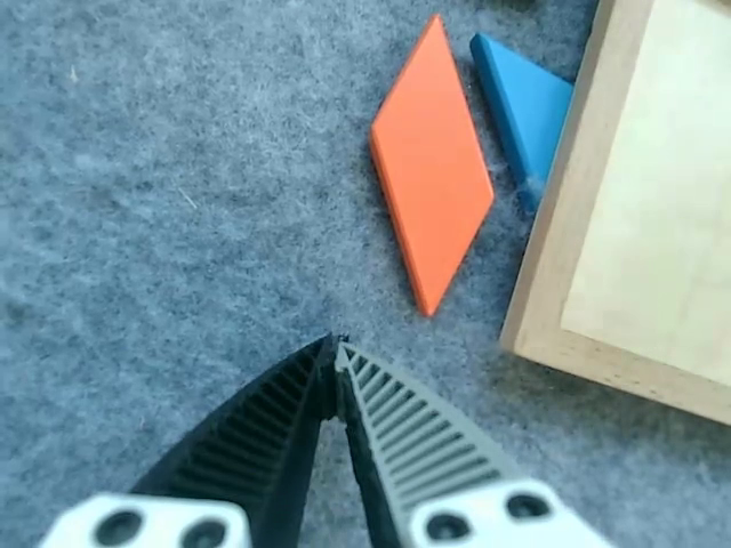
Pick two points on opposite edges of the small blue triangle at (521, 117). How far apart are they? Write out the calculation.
Real size ≈ 2.0 cm
Opposite edges: (494, 127), (569, 102)
Apparent size = sqrt((569 - 494)^2 + (127 - 102)^2) = 79 px
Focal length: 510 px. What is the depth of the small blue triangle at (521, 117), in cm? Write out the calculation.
Distance = focal length * real size / apparent size = 510 * 2.0 / 79 = 12.9 cm
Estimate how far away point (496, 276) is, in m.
0.136
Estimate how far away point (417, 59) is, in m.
0.127
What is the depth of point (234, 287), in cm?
12.9
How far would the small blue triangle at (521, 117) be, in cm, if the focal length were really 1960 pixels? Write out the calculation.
Distance = focal length * real size / apparent size = 1960 * 2.0 / 79 = 49.6 cm
